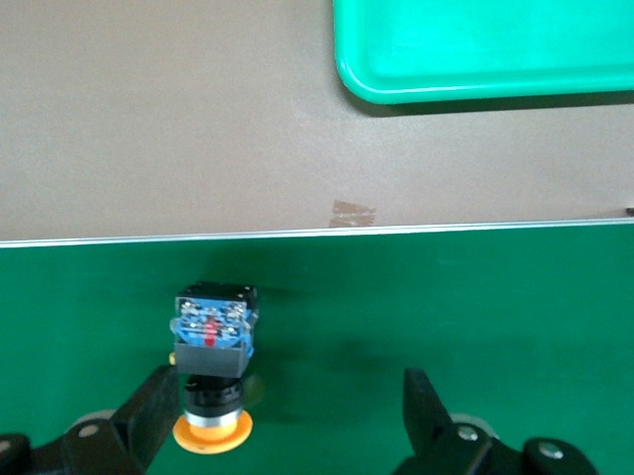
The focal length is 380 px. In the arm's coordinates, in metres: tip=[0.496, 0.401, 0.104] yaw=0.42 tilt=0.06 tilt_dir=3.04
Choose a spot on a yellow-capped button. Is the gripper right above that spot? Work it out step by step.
Yellow-capped button: at (211, 353)
Spot straight below the gripper: (303, 343)
Gap right in the image ≈ -0.039 m
Gap up in the image ≈ 0.008 m, after correcting for the viewing angle (in raw pixels, the point is below the landing spot)
Image right, in the arm's axes = (cos(yaw), sin(yaw)) = (cos(0.42), sin(0.42)) = (0.913, 0.408)
Image up, in the arm's axes = (-sin(yaw), cos(yaw)) = (-0.408, 0.913)
Move = gap right × image right + gap up × image up = -0.039 × (0.913, 0.408) + 0.008 × (-0.408, 0.913) = (-0.039, -0.009) m
Target = tip + move = (0.496, 0.401) + (-0.039, -0.009) = (0.457, 0.392) m
Distance to move = √((-0.039)² + (-0.009)²) = 0.040 m
Lined up (within 0.02 m)? 0.040 ≥ 0.02, so no
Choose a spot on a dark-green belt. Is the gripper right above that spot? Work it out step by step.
Dark-green belt: at (466, 297)
Spot straight below the gripper: (303, 343)
Gap right in the image ≈ 0.085 m
Gap up in the image ≈ 0.024 m
Image right, in the arm's axes = (cos(yaw), sin(yaw)) = (cos(0.42), sin(0.42)) = (0.913, 0.408)
Image up, in the arm's axes = (-sin(yaw), cos(yaw)) = (-0.408, 0.913)
Move = gap right × image right + gap up × image up = 0.085 × (0.913, 0.408) + 0.024 × (-0.408, 0.913) = (0.068, 0.057) m
Target = tip + move = (0.496, 0.401) + (0.068, 0.057) = (0.564, 0.458) m
Distance to move = √(0.068² + 0.057²) = 0.089 m
Lined up (within 0.02 m)? 0.089 ≥ 0.02, so no
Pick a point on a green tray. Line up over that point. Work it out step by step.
Green tray: at (485, 48)
Spot straight below the gripper: (303, 343)
Gap right in the image ≈ 0.116 m
Gap up in the image ≈ 0.175 m
Image right, in the arm's axes = (cos(yaw), sin(yaw)) = (cos(0.42), sin(0.42)) = (0.913, 0.408)
Image up, in the arm's axes = (-sin(yaw), cos(yaw)) = (-0.408, 0.913)
Move = gap right × image right + gap up × image up = 0.116 × (0.913, 0.408) + 0.175 × (-0.408, 0.913) = (0.035, 0.207) m
Target = tip + move = (0.496, 0.401) + (0.035, 0.207) = (0.531, 0.608) m
Distance to move = √(0.035² + 0.207²) = 0.210 m
Lined up before moving (within 0.02 m)? 0.210 ≥ 0.02, so no
